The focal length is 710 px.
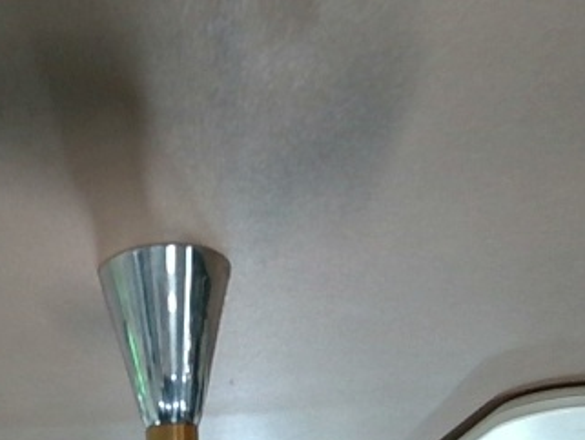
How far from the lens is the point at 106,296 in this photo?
0.209 meters

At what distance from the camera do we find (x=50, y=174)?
6.25 inches

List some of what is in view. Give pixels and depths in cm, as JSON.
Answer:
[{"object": "steel jigger", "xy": [164, 331], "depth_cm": 19.6}]

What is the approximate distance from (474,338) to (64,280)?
17.7 cm

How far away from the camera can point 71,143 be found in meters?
0.149

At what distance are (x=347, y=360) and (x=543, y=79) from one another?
0.609 feet

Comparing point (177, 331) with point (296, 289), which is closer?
point (177, 331)

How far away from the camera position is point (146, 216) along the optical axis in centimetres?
18.2

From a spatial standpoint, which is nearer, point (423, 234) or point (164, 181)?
point (164, 181)

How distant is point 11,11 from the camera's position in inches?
4.53

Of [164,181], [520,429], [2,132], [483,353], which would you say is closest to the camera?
[2,132]

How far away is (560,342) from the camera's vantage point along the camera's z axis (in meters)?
0.326

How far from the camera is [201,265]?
20.3 cm

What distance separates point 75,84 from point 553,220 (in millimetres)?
144

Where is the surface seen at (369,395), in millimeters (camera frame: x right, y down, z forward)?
(39, 91, 376)

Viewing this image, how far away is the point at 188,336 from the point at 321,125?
0.076 m

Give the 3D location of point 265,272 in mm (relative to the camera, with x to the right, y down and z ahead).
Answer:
(-9, 17, 223)

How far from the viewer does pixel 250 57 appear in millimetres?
135
